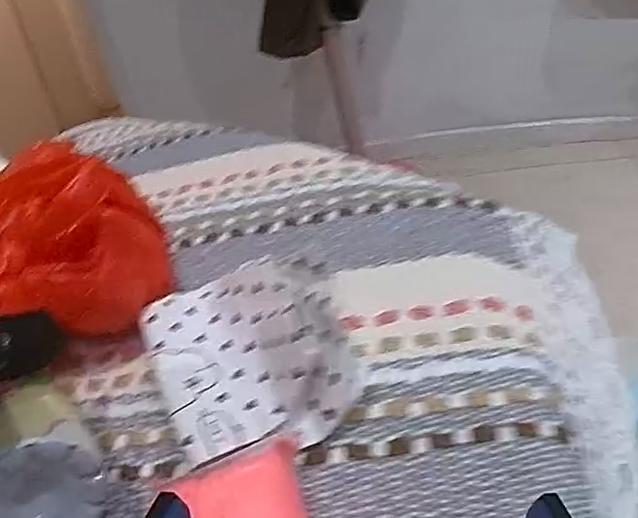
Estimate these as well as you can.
Comparing the spot at pixel (507, 28) with the spot at pixel (622, 472), the object at greater depth is the spot at pixel (507, 28).
The spot at pixel (405, 375) has a depth from the camera of 7.6 inches.
Of the spot at pixel (353, 71) and the spot at pixel (525, 390), the one with the larger depth is the spot at pixel (353, 71).
From the lens, the spot at pixel (258, 176) is about 12.7 inches away.
The spot at pixel (412, 150) is at a depth of 73.3 inches.
